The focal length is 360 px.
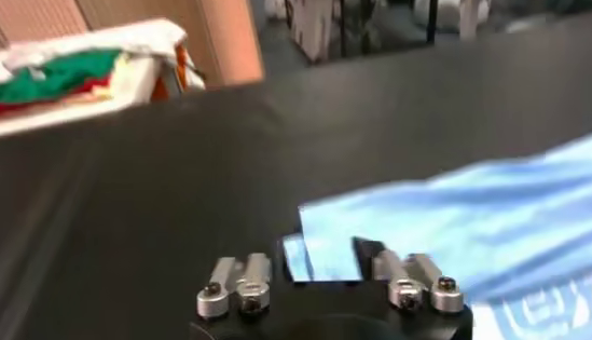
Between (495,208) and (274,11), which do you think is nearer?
(495,208)

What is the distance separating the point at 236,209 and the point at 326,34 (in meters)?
2.36

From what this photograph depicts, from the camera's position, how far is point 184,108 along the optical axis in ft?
1.82

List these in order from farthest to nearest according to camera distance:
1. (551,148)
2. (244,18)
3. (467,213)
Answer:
(244,18)
(551,148)
(467,213)

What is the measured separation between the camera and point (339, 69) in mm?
585

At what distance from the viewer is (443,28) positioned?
9.043 ft

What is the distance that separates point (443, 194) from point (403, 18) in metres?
3.32

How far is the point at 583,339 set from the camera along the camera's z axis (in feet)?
0.72

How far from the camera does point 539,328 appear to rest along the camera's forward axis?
0.23 meters

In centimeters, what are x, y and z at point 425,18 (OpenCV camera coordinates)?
(107.1, -124.9, 286.9)

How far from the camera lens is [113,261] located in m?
0.34

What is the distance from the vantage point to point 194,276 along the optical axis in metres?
0.31

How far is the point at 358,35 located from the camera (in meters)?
2.28

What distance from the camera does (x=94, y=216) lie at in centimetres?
39.0

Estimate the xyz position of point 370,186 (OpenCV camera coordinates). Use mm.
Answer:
(77, 17, 365)

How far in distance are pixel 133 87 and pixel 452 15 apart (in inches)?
107.71

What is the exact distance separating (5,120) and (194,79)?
24.12 inches

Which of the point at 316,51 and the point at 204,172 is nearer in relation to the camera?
the point at 204,172

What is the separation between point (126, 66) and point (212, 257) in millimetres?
584

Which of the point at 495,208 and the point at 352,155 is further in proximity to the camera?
the point at 352,155

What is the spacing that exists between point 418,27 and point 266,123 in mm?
2952

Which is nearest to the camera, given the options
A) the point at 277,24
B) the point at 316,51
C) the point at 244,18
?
the point at 244,18

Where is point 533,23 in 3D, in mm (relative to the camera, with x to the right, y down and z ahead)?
(1369, -846, 1977)
